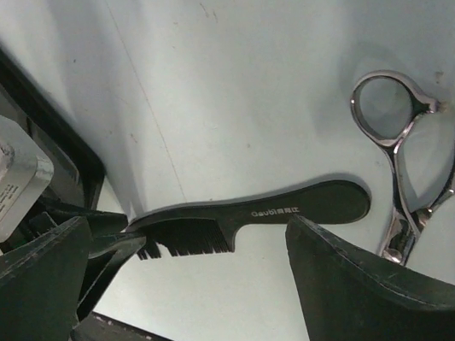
What forward advance puts the fingertips level with the black comb located at <195, 228>, in cm?
5.0 cm
What lateral offset separates the scissors from the gripper's fingertips, in cm?
Right: 8.7 cm
What lateral correction lines the TCP up with the black comb located at <195, 228>, in cm?
Right: 0.4 cm
